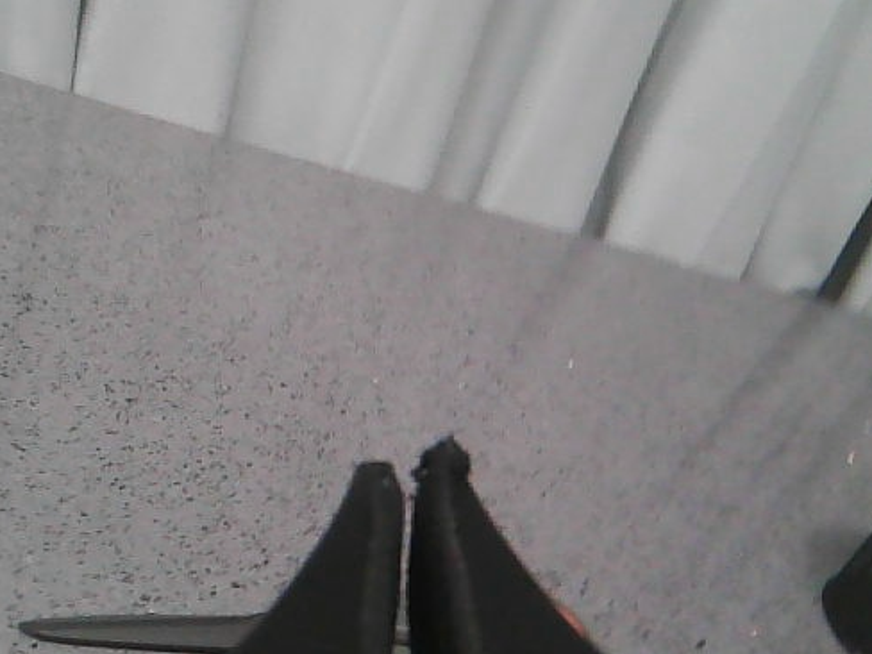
EE vertical move in image to aim at the slim dark blade @ <143, 631>: down
the slim dark blade @ <143, 631> offset from gripper (L/R): left 8.6 cm
approach-axis distance from the fingertips to the slim dark blade @ <143, 631>: 13.7 cm
